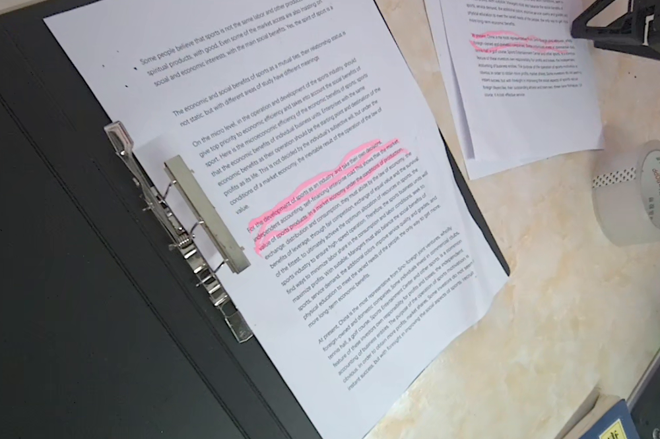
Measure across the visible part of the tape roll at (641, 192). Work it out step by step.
Real size ≈ 9.0 cm
Edges: (631, 149), (646, 242)
Size in pixels = sqrt((646 - 631)^2 + (242 - 149)^2) = 94 px
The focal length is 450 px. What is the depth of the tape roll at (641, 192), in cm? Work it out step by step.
Depth = focal length * real size / size in pixels = 450 * 9.0 / 94 = 43.1 cm
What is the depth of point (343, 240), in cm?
31.9
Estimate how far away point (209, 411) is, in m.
0.266
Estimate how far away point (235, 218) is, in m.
0.280
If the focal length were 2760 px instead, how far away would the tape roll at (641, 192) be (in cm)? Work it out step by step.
Depth = focal length * real size / size in pixels = 2760 * 9.0 / 94 = 264.3 cm
